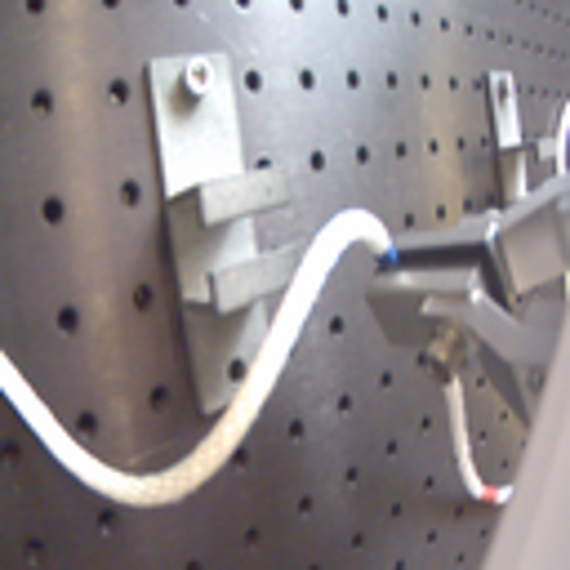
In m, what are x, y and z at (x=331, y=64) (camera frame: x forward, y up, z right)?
(0.180, 0.068, 0.017)

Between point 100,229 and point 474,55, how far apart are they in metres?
0.214

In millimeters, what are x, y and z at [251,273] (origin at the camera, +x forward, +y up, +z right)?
(129, 3, -10)

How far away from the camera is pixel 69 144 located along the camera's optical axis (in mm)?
124

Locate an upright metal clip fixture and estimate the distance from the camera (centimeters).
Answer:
(211, 202), 12.1 centimeters

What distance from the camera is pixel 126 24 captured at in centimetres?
13.3

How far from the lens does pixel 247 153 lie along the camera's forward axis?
0.520ft

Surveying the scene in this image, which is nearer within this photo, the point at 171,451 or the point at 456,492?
the point at 171,451

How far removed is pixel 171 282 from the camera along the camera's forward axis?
0.472 ft

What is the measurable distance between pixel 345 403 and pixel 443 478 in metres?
0.078

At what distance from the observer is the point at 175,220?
141 mm

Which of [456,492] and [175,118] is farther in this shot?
[456,492]

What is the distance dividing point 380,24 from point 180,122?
0.349ft

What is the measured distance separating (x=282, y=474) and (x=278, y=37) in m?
0.122

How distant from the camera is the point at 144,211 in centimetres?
13.8

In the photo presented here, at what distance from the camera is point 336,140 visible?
18.1 cm

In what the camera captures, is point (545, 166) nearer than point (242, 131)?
No

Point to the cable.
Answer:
(291, 300)

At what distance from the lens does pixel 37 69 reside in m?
0.118
